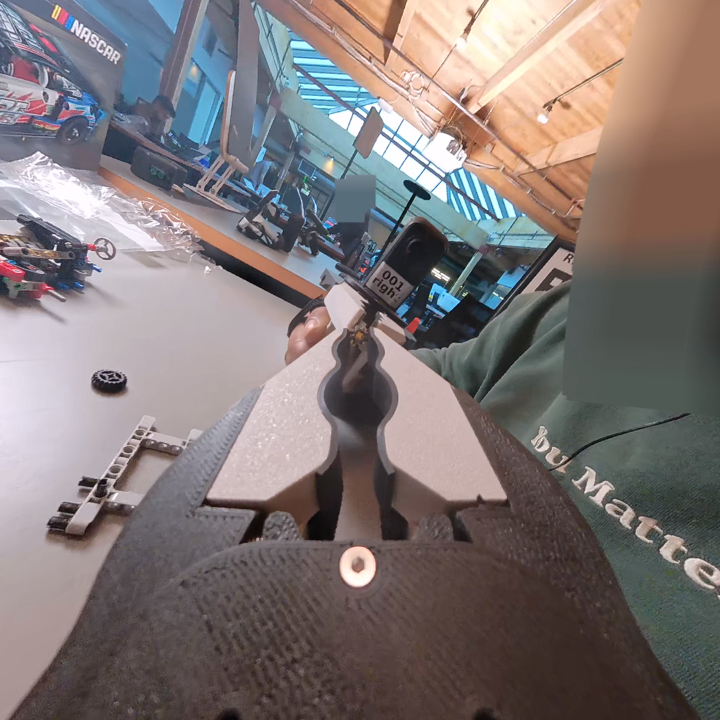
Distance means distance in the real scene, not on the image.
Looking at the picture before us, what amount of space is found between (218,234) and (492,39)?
4474 millimetres

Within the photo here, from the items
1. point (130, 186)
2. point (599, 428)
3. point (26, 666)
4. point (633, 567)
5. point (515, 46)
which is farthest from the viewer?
point (515, 46)

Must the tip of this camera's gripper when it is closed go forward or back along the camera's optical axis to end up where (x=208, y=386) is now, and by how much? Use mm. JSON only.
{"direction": "forward", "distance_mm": 141}

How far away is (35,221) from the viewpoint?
0.955 feet

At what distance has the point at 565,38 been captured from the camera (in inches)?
97.67

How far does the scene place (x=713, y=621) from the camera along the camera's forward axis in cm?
13.2

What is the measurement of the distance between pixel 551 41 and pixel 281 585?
4088 mm

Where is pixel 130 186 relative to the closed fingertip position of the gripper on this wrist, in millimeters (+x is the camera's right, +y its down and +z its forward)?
(-442, -320, 429)

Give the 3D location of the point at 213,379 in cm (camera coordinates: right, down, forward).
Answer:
(-14.8, 2.0, 30.5)

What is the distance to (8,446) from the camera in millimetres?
163

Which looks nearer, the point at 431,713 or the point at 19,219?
the point at 431,713

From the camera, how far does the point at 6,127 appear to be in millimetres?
407

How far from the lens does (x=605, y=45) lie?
2.661m

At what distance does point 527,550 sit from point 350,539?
20.2 centimetres

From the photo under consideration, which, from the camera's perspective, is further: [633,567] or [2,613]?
[633,567]

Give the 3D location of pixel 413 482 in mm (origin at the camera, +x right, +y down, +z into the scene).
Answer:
(12, 28, 68)

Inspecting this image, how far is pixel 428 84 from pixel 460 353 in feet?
18.284

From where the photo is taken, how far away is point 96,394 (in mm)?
220

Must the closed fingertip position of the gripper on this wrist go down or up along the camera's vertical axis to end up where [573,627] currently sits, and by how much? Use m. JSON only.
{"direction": "down", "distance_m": 0.053}

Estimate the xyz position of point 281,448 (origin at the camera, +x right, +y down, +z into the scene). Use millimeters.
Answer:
(-20, 22, 76)

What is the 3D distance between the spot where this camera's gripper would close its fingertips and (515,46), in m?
4.753

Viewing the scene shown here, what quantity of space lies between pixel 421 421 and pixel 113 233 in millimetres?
542

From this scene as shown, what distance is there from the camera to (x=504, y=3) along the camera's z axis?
282.7 cm

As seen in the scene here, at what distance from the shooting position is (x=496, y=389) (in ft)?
1.018

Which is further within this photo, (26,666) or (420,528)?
(26,666)

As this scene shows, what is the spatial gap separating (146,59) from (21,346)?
6271 mm

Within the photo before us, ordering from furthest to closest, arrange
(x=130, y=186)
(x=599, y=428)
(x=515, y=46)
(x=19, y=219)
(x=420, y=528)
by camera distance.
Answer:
(x=515, y=46), (x=130, y=186), (x=19, y=219), (x=599, y=428), (x=420, y=528)
